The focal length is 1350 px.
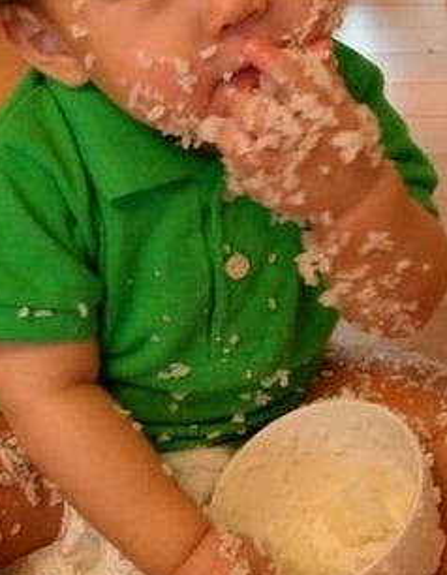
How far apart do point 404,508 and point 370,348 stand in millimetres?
191

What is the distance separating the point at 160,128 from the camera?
658mm

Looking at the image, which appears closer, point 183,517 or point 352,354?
point 183,517

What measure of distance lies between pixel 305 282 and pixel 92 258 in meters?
0.12

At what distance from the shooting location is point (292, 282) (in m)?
0.74

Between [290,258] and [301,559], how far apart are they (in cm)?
16

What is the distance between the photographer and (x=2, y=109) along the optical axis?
722 millimetres

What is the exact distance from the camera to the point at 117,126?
69 centimetres

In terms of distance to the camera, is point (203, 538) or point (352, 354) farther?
point (352, 354)

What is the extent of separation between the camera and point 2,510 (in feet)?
2.34

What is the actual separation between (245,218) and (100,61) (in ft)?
0.39

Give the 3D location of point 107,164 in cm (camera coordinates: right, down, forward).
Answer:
(-6, -6, 68)

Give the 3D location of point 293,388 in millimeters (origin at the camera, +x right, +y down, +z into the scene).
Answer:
(41, 58, 791)

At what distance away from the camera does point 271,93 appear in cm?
62

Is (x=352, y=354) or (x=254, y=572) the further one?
(x=352, y=354)

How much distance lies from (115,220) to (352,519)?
0.70 feet

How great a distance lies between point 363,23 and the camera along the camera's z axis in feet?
5.37

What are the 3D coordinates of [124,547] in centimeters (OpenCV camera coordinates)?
(-5, 13, 68)

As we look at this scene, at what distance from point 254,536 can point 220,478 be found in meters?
0.04

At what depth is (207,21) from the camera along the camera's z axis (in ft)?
2.02

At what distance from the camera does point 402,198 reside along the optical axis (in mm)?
667
